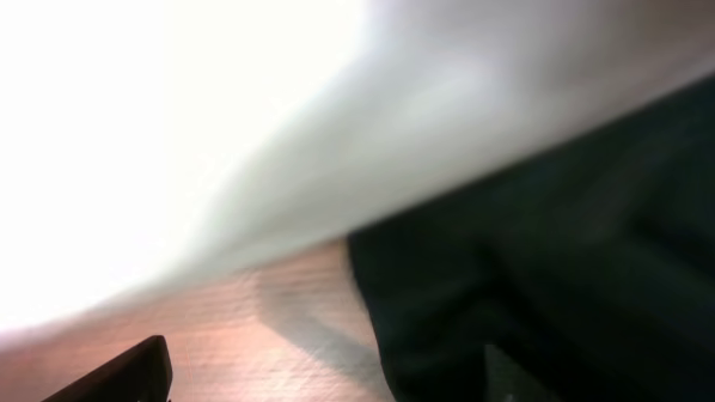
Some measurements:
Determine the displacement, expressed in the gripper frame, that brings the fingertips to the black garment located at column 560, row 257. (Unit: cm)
5.7 cm to the right, 2.1 cm up and 1.2 cm forward, relative to the hand.
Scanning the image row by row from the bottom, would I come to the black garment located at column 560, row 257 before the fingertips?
No.
